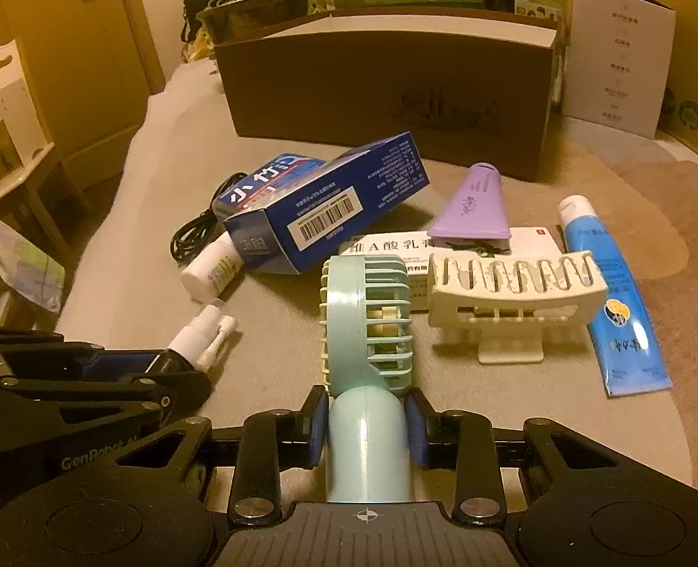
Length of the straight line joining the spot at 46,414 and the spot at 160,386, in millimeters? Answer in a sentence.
Going straight from the spot at 46,414 to the spot at 160,386 covers 68 mm.
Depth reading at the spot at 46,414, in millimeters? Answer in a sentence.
In this image, the depth of the spot at 46,414 is roughly 82 mm.
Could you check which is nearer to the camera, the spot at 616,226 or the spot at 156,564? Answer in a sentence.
Of the spot at 616,226 and the spot at 156,564, the shallower in depth is the spot at 156,564.
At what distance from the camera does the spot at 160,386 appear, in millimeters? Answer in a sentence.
The camera sees the spot at 160,386 at a depth of 150 mm.
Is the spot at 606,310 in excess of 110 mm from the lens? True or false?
true
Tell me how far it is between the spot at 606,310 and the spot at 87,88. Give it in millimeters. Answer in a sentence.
The segment joining the spot at 606,310 and the spot at 87,88 has a length of 2000 mm.
